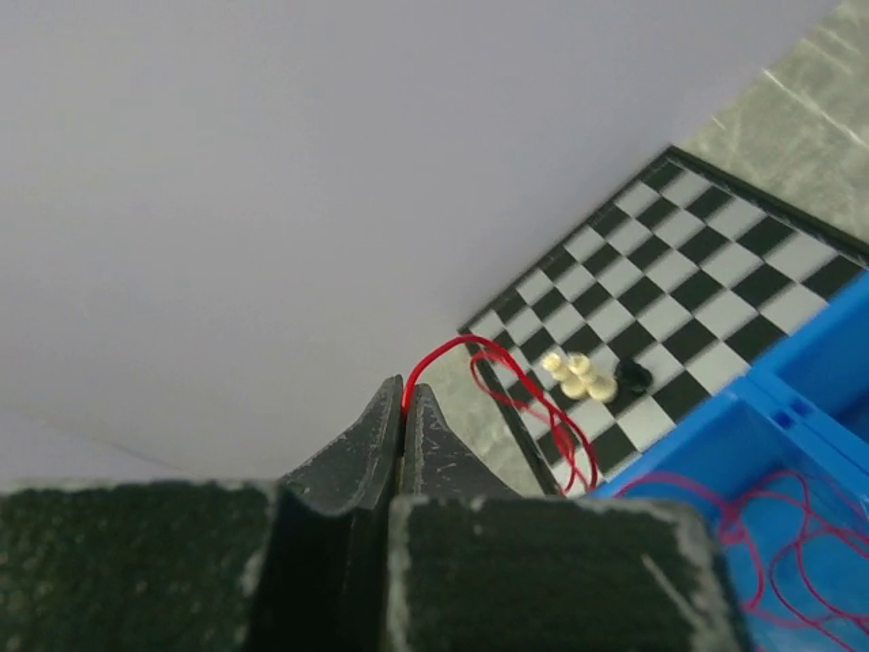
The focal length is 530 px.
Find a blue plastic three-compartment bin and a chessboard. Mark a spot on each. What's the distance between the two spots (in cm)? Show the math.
Blue plastic three-compartment bin: pixel (770, 458), depth ≈ 35.8 cm
Chessboard: pixel (693, 270), depth ≈ 47.9 cm
Difference across the image ≈ 14.1 cm
Depth difference = 47.9 - 35.8 = 12.1 cm
Straight-line distance = √(difference across the image² + depth difference²) = √(14.1² + 12.1²) = 18.6 cm
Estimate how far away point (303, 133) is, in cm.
48.5
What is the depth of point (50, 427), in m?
0.580
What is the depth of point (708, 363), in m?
0.427
